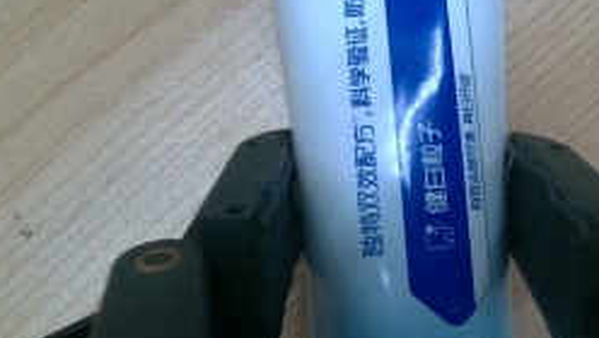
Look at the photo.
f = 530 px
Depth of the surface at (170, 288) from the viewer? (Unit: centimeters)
6.7
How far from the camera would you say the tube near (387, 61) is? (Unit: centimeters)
7.5
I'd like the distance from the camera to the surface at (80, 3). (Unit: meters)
0.122
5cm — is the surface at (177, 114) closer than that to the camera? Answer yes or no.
no
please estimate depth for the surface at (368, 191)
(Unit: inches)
3.1
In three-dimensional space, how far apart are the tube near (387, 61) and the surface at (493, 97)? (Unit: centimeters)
1.7
